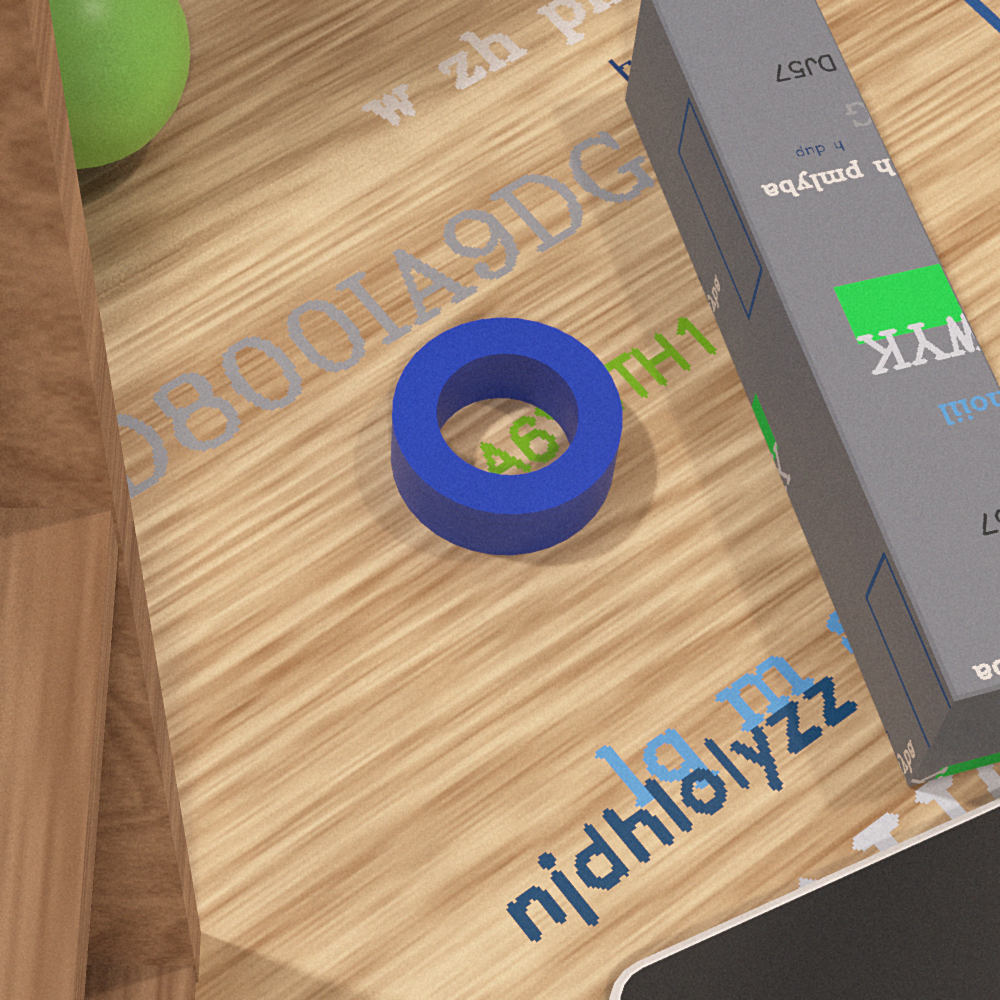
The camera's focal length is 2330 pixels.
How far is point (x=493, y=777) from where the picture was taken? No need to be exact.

498 millimeters

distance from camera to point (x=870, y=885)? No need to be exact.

482 millimeters

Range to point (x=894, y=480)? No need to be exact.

487 millimeters

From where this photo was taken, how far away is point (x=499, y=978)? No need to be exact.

476 millimeters

